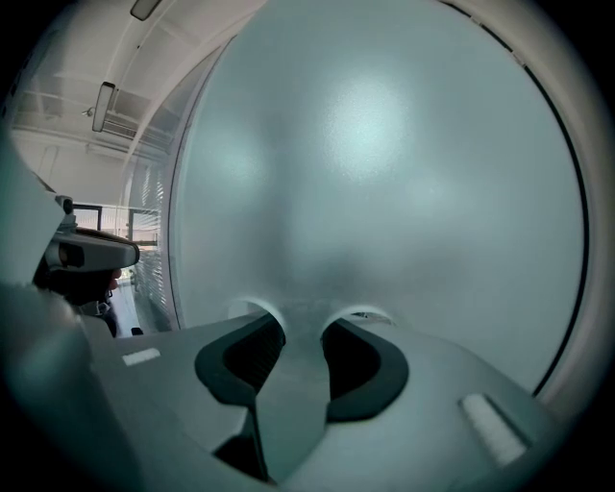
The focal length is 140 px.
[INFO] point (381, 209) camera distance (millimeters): 179
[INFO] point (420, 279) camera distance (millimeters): 167
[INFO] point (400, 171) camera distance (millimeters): 172
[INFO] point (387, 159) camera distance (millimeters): 174
